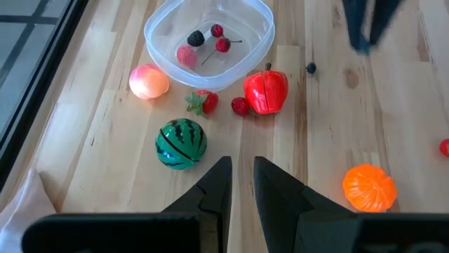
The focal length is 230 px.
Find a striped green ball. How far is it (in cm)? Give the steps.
Pixel: (181, 143)
Opposite edges: (155, 144), (206, 144)
Span in the image = 206 − 155 = 51 px
True span ≈ 5.9 cm
Distance = focal length × true span ÷ span in the image = 230 × 5.9 ÷ 51 = 26.6 cm
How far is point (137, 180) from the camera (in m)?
0.296
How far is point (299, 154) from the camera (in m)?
0.292
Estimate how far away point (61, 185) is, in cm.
30.2
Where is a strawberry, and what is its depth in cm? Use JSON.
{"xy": [203, 103], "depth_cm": 30.5}
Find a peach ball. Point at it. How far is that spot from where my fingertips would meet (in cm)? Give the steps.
Where the fingertips would meet: pixel (247, 168), depth ≈ 11.0 cm
Peach ball: pixel (149, 81), depth ≈ 31.0 cm
Ahead = object depth − fingertip depth = 31.0 − 11.0 = 20.0 cm
Right of the fingertips ≈ -11.5 cm
Down from the fingertips ≈ -8.3 cm
Distance = √(ahead² + right² + down²) = √(20.0² + (-11.5)² + (-8.3)²) = 24.5 cm
